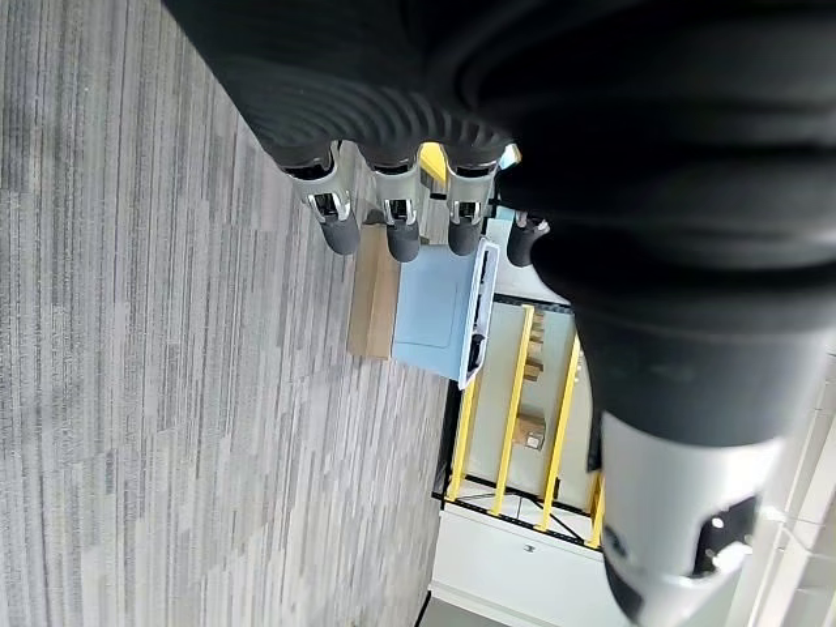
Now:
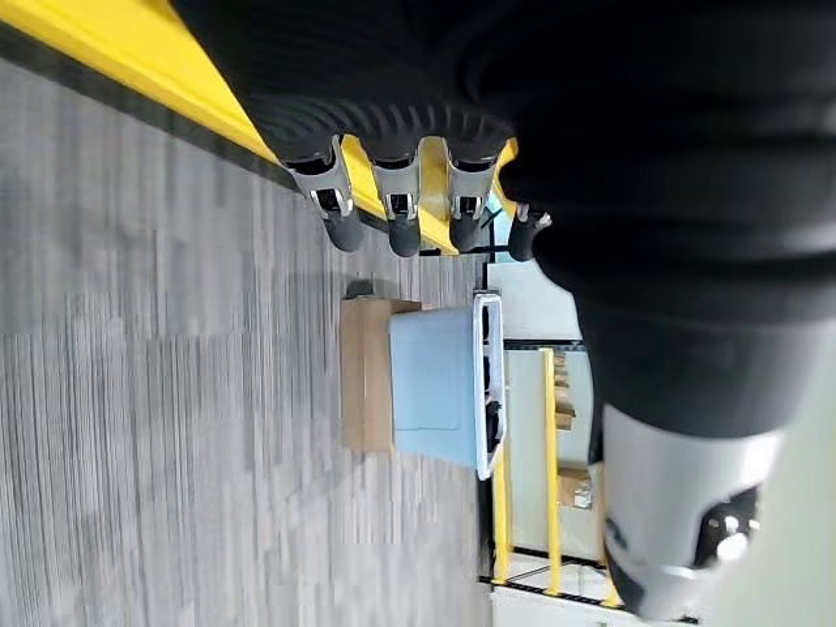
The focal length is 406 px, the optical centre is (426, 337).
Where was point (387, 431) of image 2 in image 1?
[386, 343]
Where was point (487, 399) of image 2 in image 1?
[474, 330]
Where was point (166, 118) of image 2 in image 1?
hidden
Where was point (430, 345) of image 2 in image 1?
[435, 275]
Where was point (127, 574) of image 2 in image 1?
[192, 399]
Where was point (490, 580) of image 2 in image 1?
[442, 497]
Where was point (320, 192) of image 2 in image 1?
on the gripper
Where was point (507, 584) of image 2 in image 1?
[456, 502]
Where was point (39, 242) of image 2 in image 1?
[165, 128]
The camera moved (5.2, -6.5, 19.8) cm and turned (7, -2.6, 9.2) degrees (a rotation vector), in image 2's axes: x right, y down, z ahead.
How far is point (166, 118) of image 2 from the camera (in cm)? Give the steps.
In image 1: hidden, so can't triangulate
Estimated depth ≈ 64.2 cm
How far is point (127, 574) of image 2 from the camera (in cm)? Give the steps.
In image 1: (192, 399)
Lens distortion: small
Without the rotation = (192, 399) rotated by (-7, 2.6, -9.2) degrees = (226, 485)
Shift in x = 226 − 127 = 99 px
Pixels from centre = 226 − 426 = -200 px
Depth = (focal length × move right − pixels from centre × move ahead) ÷ shift = (406 × 5.2 − (-200) × 19.8) ÷ 99 = (2111.2 − (-3960)) ÷ 99 = 6071.2 ÷ 99 = 61.3 cm
